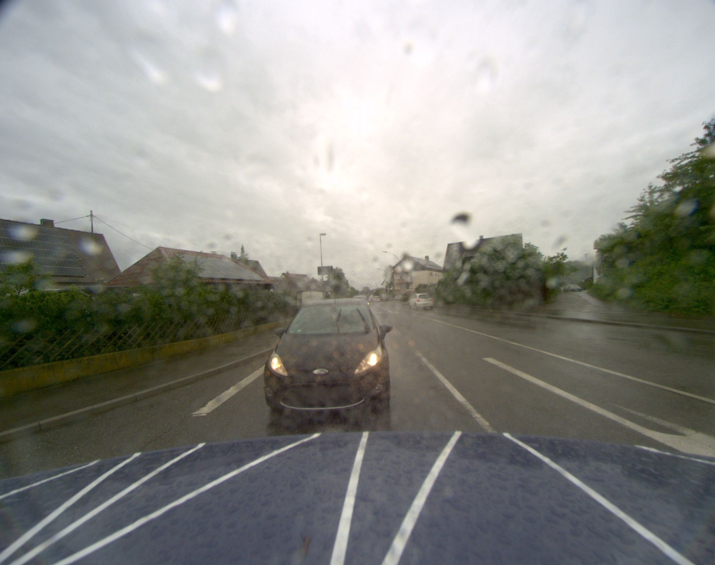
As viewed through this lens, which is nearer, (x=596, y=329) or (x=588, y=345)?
(x=588, y=345)

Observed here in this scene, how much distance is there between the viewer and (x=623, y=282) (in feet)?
54.0

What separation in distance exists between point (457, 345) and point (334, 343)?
5557 mm

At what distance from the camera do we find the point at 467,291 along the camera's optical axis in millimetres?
24495

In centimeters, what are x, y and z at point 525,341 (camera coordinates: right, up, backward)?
(537, -188, -841)

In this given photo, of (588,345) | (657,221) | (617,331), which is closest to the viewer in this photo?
(588,345)

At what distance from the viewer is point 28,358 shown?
5084 mm

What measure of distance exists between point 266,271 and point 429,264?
40.6 metres

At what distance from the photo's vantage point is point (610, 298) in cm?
1679

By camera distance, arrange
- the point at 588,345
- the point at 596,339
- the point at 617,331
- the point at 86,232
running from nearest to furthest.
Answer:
the point at 588,345 → the point at 596,339 → the point at 617,331 → the point at 86,232

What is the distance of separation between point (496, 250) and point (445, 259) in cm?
1985

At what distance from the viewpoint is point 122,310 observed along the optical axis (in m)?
6.22

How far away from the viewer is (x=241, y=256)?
45.3 m

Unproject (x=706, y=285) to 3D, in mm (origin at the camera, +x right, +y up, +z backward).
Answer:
(13950, -122, -10437)

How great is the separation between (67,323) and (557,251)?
4736 centimetres

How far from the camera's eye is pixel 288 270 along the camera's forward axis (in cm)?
7689

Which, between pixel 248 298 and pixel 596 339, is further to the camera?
pixel 248 298

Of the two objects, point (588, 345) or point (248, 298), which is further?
point (248, 298)

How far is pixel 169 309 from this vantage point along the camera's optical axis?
24.8ft

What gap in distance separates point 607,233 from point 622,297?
13641 mm

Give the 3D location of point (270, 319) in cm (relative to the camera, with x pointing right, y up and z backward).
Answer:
(-404, -175, -1293)

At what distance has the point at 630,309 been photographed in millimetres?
13720

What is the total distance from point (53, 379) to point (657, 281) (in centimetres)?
2294
